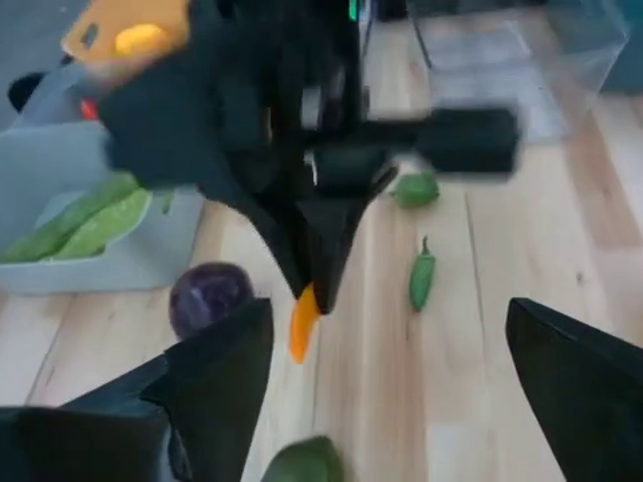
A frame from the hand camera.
<question>does the gripper's pointing line pass within 5 centimeters of the small green pod at pixel (423, 263)
Answer yes or no.</question>
<answer>No.</answer>
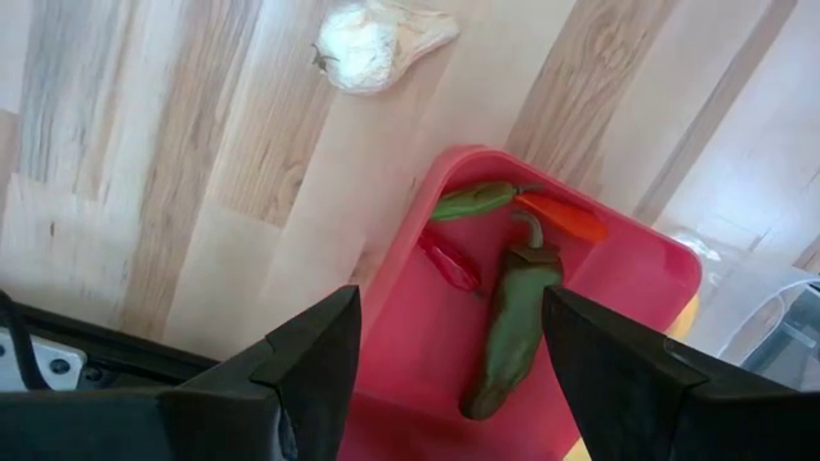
<question>does the gripper's pointing line pass within 3 centimeters of the green pepper at pixel (531, 264)
Answer yes or no.</question>
<answer>No.</answer>
